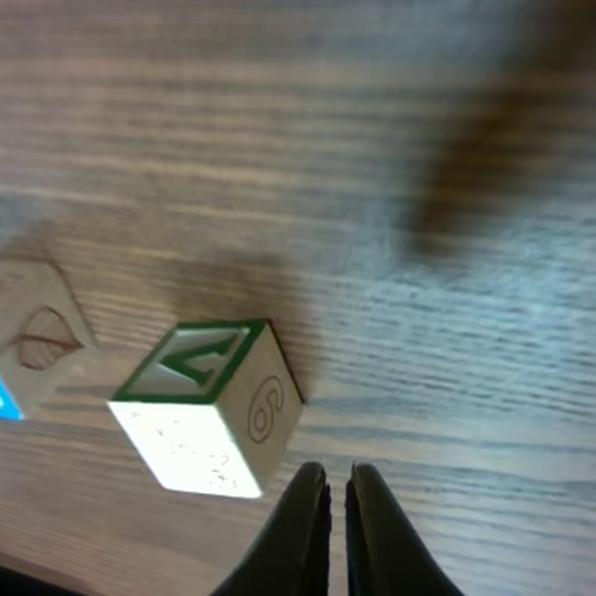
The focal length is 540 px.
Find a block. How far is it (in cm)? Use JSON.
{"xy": [204, 404], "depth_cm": 11.3}
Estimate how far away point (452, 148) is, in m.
0.10
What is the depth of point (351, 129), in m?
0.10
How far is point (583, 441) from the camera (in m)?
0.13
